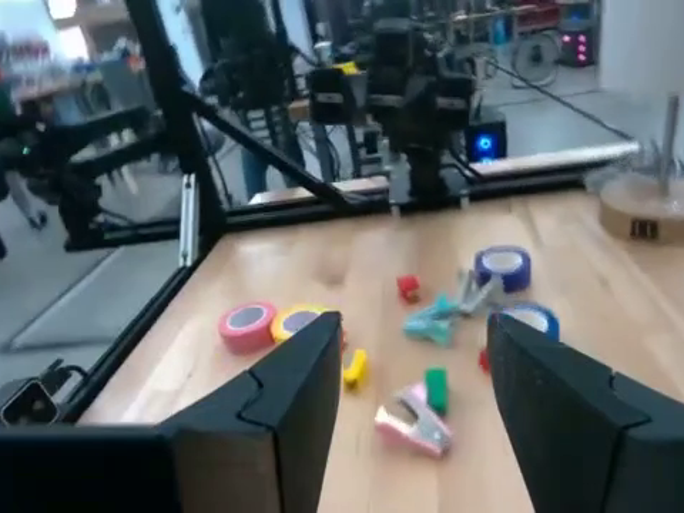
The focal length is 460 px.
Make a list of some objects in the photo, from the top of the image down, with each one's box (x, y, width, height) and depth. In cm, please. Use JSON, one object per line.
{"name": "blue tape roll", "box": [475, 247, 57, 47], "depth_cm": 49.9}
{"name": "red block", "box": [396, 275, 24, 29], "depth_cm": 50.4}
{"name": "pink tape roll", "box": [218, 302, 58, 51], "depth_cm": 47.1}
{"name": "teal clamp", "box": [403, 318, 49, 28], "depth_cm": 43.1}
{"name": "yellow block", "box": [342, 349, 26, 40], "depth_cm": 40.2}
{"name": "green block", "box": [425, 368, 24, 48], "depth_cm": 37.3}
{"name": "pink clamp", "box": [375, 382, 77, 75], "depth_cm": 33.9}

